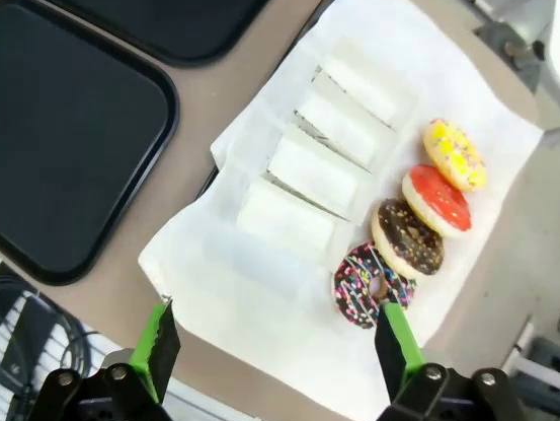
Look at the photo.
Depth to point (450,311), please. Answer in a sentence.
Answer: From the viewpoint of this photo, point (450,311) is 40.1 centimeters away.
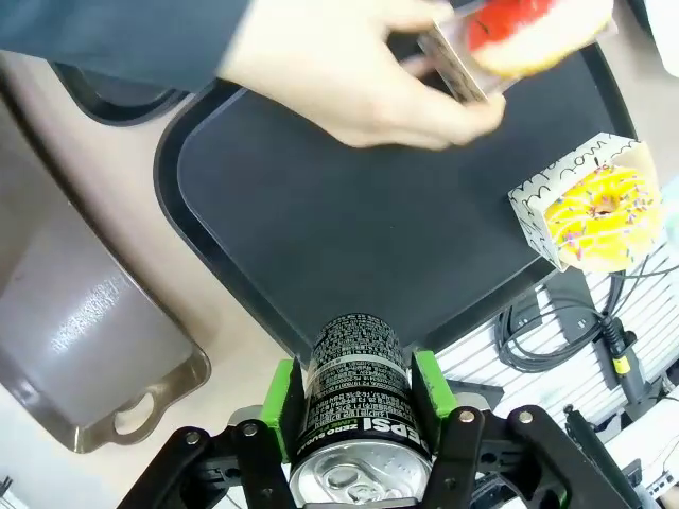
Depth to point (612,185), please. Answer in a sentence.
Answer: From the viewpoint of this photo, point (612,185) is 22.1 centimeters away.
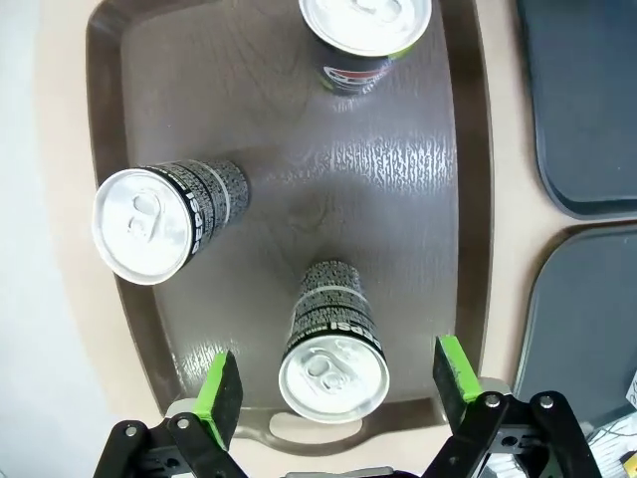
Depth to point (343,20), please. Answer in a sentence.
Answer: From the viewpoint of this photo, point (343,20) is 11.6 centimeters away.
